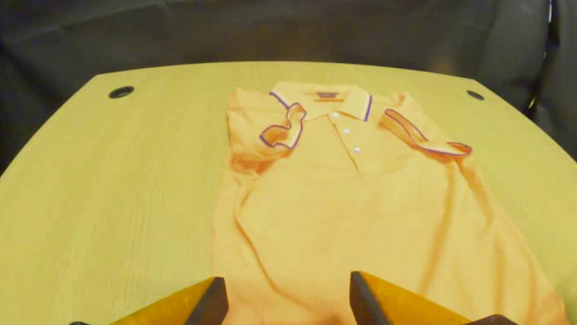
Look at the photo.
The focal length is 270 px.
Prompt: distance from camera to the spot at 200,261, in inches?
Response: 8.2 inches

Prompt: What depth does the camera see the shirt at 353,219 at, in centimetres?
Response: 25.4 centimetres

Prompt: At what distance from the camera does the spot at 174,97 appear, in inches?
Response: 17.8 inches

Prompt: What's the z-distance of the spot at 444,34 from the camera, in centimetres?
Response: 62.4 centimetres

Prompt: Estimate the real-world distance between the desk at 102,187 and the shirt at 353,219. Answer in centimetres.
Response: 28.5 centimetres

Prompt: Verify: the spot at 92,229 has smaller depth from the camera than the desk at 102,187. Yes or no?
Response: Yes

